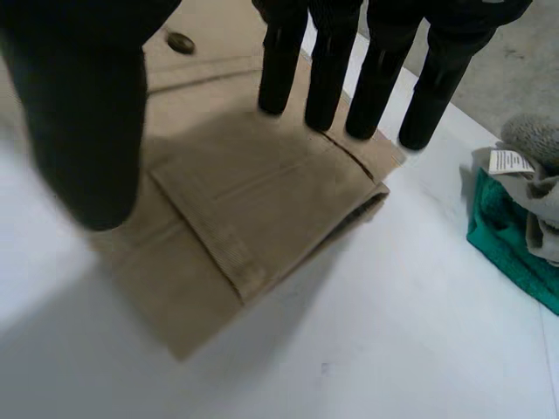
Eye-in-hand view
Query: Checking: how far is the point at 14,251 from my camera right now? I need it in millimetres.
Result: From where the picture was taken, the point at 14,251 is about 122 mm away.
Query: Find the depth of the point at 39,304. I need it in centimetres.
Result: The z-distance from the camera to the point at 39,304 is 11.5 cm.
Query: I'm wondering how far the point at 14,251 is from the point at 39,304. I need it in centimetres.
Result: The segment joining the point at 39,304 and the point at 14,251 has a length of 2.3 cm.
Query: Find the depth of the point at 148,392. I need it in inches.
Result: The point at 148,392 appears at a camera distance of 4.4 in.
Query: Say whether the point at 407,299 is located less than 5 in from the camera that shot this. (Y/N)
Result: N.
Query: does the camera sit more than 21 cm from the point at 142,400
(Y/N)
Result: N.
